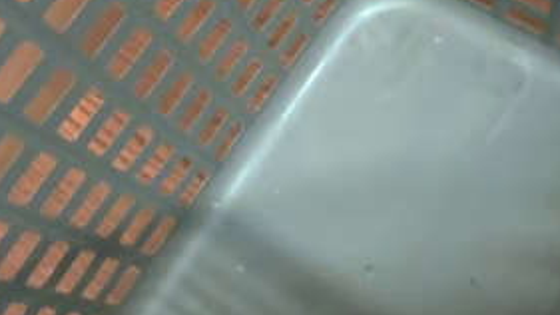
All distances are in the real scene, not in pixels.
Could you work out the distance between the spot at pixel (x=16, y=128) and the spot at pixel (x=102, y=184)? Around 6.5 centimeters.
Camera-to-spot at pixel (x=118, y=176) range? Depth: 31.0 centimeters.
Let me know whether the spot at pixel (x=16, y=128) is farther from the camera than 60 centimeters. Nope
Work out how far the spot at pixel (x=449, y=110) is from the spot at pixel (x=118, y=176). Estimated: 17.8 centimeters.
